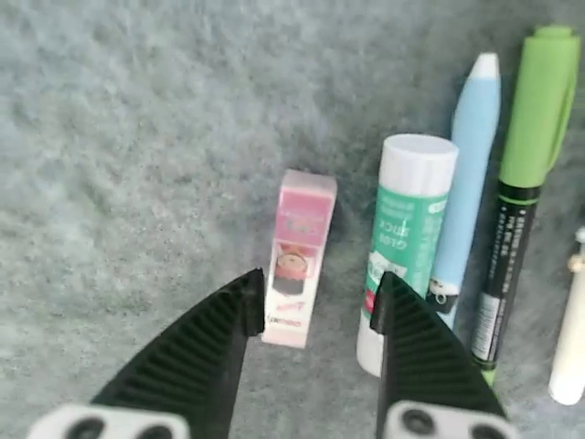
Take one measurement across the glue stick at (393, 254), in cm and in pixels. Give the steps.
Actual size ≈ 2.1 cm
Edge pixels: (369, 251), (434, 260)
Size in pixels = √((434 − 369)² + (260 − 251)²) = 66 px
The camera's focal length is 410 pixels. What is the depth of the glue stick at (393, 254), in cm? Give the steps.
Distance from the camera = focal length × actual size / size in pixels = 410 × 2.1 / 66 = 13.0 cm
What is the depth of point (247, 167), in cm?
13.2
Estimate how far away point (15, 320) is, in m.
0.164
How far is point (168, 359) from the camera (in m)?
0.091
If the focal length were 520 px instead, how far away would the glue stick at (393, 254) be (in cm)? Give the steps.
Distance from the camera = focal length × actual size / size in pixels = 520 × 2.1 / 66 = 16.5 cm
